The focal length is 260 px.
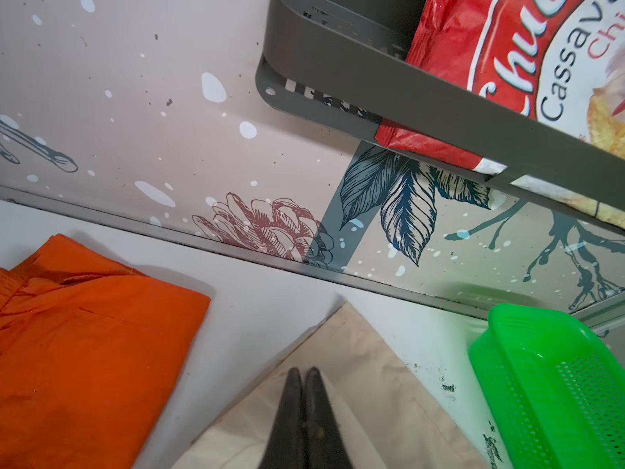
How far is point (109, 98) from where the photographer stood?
321 mm

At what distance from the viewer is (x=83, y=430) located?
0.847 ft

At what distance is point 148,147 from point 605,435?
0.87 meters

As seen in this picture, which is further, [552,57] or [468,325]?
[468,325]

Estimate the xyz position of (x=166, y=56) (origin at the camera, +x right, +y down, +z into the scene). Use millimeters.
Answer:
(-167, -190, 290)

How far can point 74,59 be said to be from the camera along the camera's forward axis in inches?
11.41

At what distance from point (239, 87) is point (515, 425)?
0.59 m

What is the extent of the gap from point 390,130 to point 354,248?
0.34 meters

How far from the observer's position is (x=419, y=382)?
1.462ft

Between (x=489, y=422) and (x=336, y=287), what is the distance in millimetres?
316

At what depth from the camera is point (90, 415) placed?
268mm

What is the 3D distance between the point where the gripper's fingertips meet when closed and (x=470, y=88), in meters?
0.20

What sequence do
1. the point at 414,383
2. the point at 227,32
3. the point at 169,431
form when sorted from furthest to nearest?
the point at 414,383 → the point at 169,431 → the point at 227,32

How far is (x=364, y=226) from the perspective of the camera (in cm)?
47.7

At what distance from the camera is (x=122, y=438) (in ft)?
0.87

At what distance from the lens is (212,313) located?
39.2 cm

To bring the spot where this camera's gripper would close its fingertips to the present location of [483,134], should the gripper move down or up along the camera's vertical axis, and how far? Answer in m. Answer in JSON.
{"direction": "up", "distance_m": 0.110}

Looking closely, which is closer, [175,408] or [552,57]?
[552,57]

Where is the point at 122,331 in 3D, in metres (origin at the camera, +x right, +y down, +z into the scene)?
(-0.233, 0.111, 0.315)

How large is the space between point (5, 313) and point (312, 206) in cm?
39.9

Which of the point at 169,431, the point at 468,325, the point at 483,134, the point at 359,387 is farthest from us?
the point at 468,325

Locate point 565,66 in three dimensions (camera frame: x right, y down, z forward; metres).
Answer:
(0.175, -0.109, 0.187)

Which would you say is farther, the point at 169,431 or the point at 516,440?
the point at 516,440

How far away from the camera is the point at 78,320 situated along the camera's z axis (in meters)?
0.30

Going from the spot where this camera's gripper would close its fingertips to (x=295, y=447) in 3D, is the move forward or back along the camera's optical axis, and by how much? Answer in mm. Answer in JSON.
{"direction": "back", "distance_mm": 32}

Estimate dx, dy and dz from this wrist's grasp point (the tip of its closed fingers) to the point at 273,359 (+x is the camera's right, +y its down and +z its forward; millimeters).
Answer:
(-52, 121, 290)

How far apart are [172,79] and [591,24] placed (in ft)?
1.24
